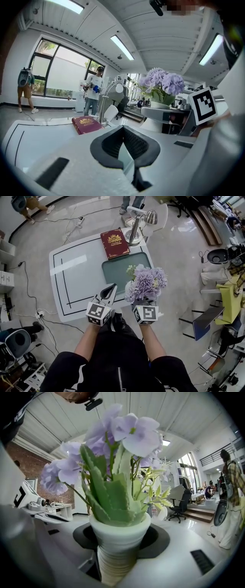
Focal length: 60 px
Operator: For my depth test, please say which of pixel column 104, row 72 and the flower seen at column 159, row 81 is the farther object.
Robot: pixel column 104, row 72
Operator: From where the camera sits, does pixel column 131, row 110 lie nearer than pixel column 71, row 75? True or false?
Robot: false
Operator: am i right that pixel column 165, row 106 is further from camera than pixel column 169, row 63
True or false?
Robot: false
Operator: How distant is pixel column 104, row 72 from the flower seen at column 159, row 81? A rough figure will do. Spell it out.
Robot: three hundred fifty centimetres
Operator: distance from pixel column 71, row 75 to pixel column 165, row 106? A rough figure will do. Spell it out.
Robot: three hundred eleven centimetres
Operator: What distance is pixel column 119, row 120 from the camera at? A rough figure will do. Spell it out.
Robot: two hundred thirty-one centimetres
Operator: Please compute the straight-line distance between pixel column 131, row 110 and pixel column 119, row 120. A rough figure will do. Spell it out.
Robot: one hundred thirty centimetres
